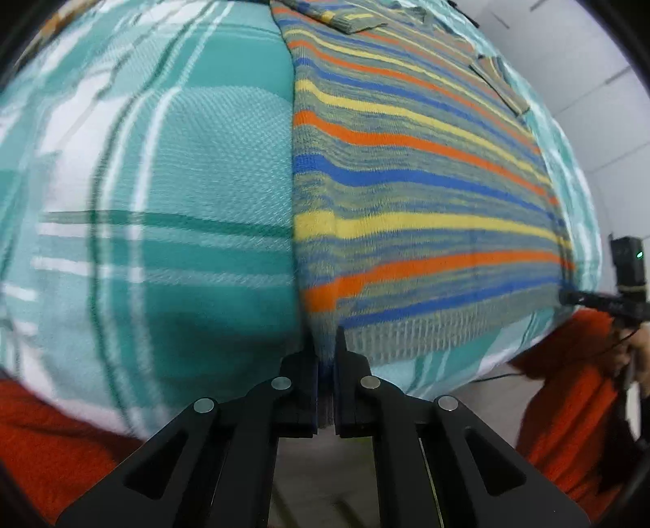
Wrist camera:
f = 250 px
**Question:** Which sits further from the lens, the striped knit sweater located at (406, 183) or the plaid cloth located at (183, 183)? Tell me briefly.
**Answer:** That's the striped knit sweater.

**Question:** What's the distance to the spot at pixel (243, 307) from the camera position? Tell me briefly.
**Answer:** Roughly 11.0cm.

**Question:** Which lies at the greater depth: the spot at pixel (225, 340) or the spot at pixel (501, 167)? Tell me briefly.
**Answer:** The spot at pixel (501, 167) is the farther one.

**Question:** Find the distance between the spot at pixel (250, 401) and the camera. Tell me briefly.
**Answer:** Depth: 6.9cm.

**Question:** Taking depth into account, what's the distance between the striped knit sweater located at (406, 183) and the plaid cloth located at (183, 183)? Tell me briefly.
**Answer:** I'd say 13.0cm.

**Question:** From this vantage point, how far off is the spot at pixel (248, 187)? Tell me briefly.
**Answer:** Its depth is about 11.3cm.

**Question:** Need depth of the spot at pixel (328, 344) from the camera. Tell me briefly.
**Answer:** The spot at pixel (328, 344) sits about 11.2cm away.

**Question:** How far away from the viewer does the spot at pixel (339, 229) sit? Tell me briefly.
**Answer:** 13.1cm or so.

